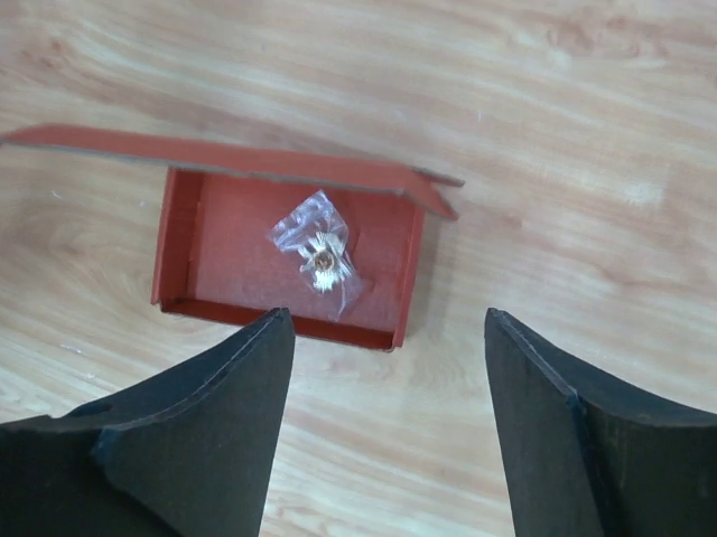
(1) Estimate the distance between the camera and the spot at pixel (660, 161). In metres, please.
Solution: The estimated depth of the spot at pixel (660, 161) from the camera is 0.230 meters.
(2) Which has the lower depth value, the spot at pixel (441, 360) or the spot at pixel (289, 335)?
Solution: In the depth comparison of the spot at pixel (441, 360) and the spot at pixel (289, 335), the closer one is the spot at pixel (289, 335).
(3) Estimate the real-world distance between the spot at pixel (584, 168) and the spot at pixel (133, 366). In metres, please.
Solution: Measured point to point, the spot at pixel (584, 168) and the spot at pixel (133, 366) are 0.265 meters apart.
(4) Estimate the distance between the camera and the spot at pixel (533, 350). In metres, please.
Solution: The distance between the camera and the spot at pixel (533, 350) comes out to 0.103 meters.
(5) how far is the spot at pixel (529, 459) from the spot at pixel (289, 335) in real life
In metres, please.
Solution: The 3D distance between the spot at pixel (289, 335) and the spot at pixel (529, 459) comes to 0.077 meters.
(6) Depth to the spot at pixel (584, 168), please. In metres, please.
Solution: The photo places the spot at pixel (584, 168) at a depth of 0.236 meters.
